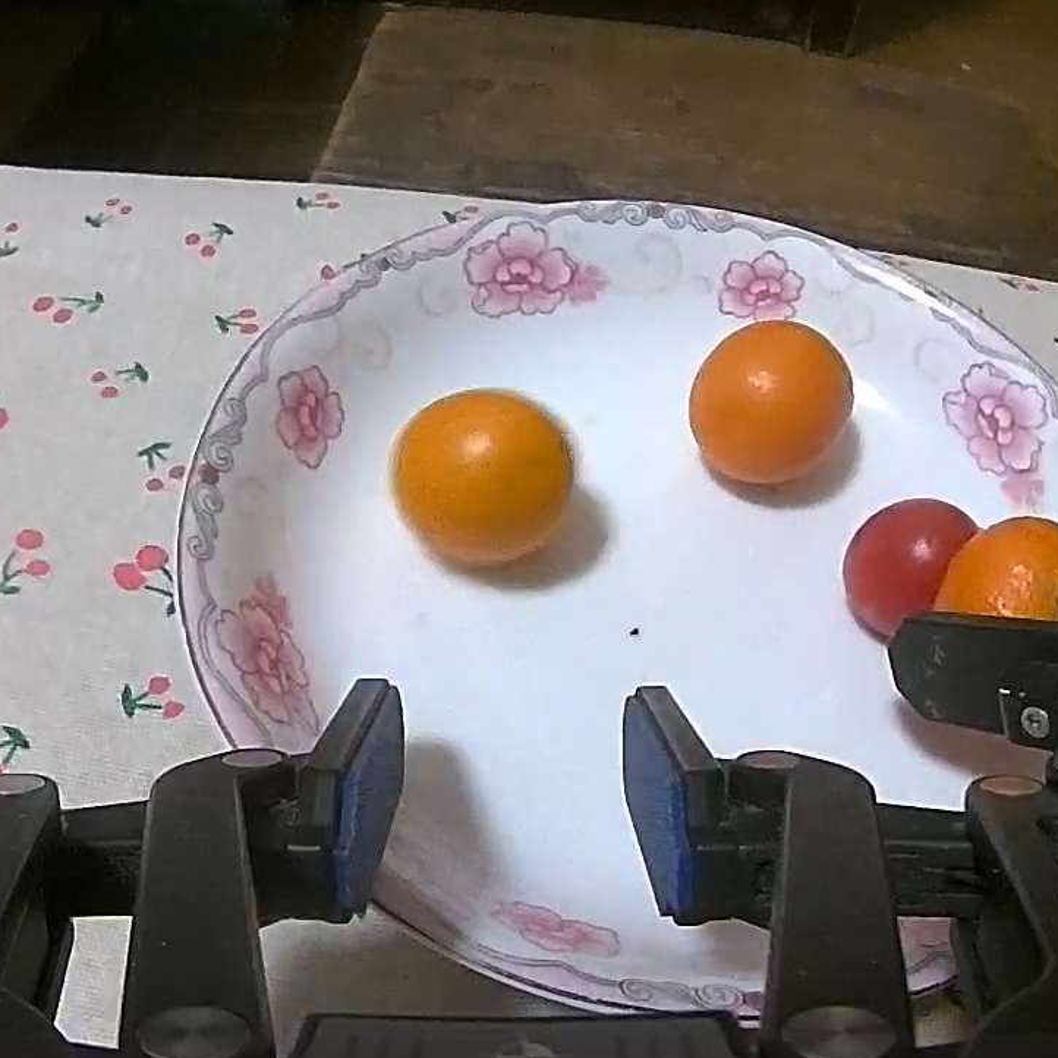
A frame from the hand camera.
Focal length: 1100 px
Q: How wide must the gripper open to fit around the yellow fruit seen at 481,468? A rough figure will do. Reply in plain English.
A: Measured across, the yellow fruit seen at 481,468 comes to 0.03 meters.
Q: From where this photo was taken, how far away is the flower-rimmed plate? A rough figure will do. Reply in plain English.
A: The flower-rimmed plate has a depth from the camera of 0.21 meters.
